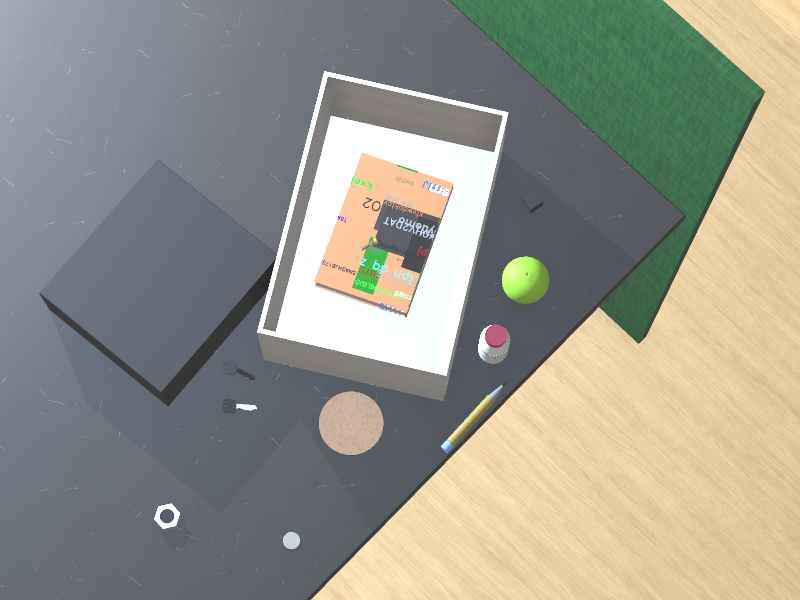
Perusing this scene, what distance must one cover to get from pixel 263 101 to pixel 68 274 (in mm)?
398

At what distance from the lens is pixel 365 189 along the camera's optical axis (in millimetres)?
3170

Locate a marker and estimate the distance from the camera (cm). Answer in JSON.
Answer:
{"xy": [471, 420], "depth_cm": 310.5}

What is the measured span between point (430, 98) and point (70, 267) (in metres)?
0.55

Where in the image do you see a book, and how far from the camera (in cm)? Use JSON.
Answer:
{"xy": [398, 231], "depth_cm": 315.5}

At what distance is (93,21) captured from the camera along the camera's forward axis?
3263mm

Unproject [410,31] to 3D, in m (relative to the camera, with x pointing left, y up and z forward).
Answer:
(-0.015, 0.394, 3.261)

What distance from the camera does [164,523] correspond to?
3065 mm

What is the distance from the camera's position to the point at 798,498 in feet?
13.07

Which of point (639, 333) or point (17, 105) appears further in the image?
point (639, 333)

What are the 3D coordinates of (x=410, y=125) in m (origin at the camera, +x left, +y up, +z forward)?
(-0.015, 0.250, 3.184)

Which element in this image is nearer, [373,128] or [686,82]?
[686,82]

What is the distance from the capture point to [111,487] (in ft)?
10.15

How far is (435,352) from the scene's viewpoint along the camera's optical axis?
3.14 m

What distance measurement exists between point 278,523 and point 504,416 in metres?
1.01

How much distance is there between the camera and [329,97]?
3148mm

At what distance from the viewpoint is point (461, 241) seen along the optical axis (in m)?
3.18

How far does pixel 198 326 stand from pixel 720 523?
130.5 centimetres
